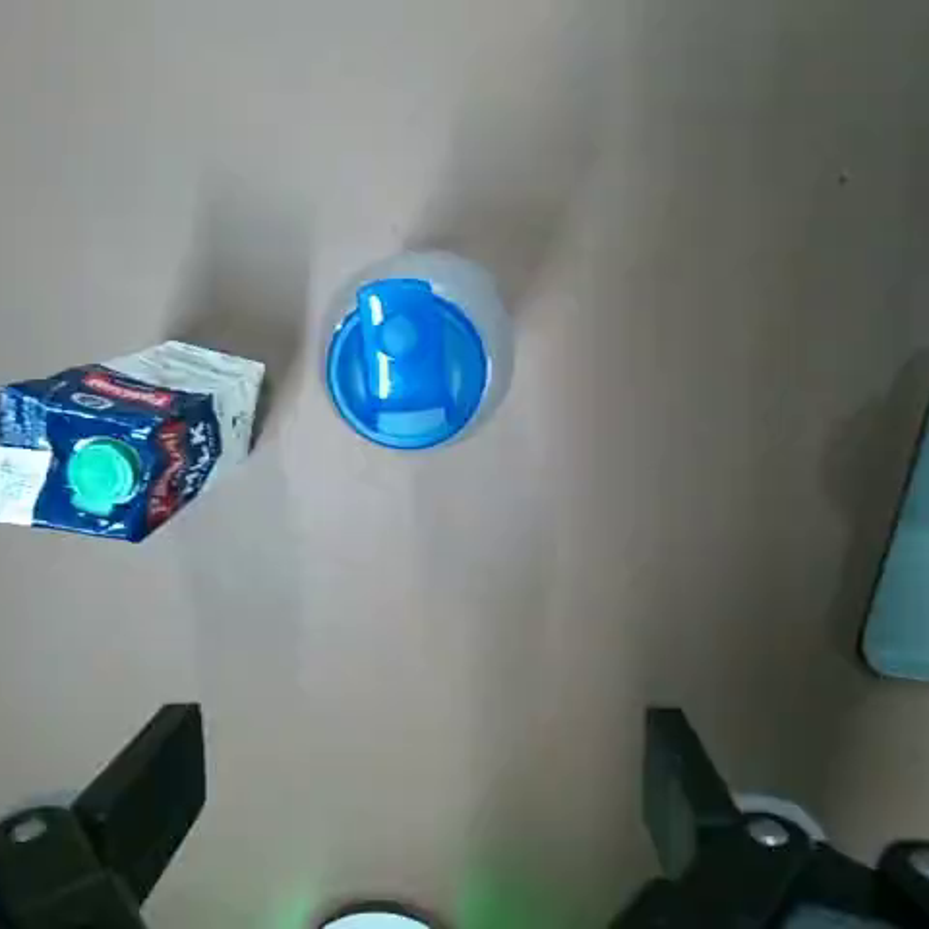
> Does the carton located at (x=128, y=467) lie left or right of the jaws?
Left.
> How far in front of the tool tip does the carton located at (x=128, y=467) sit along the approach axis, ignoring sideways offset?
Roughly 20.4 centimeters.
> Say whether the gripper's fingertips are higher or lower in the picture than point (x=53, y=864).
Higher.
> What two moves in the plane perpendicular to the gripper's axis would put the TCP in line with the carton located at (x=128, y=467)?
Left 15.7 centimeters and up 2.9 centimeters.
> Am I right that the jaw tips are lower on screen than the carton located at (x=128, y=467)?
Yes.
